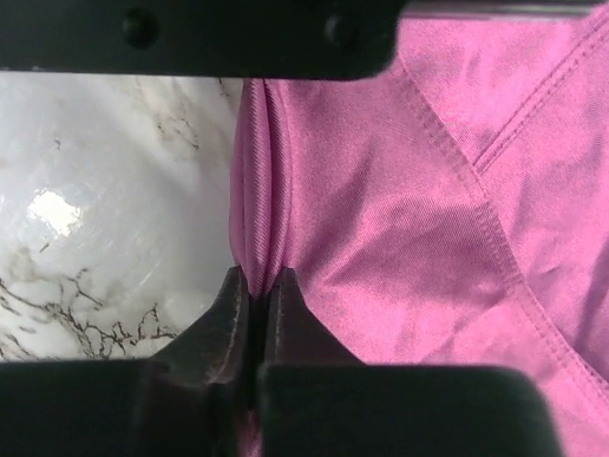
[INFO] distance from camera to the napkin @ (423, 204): 6.3 inches
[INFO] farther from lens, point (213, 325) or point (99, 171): point (99, 171)
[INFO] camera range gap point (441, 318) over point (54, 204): 1.6 inches
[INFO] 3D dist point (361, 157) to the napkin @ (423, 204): 1.1 inches
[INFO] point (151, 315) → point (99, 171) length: 1.9 inches
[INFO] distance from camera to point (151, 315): 5.9 inches
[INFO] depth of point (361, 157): 6.0 inches
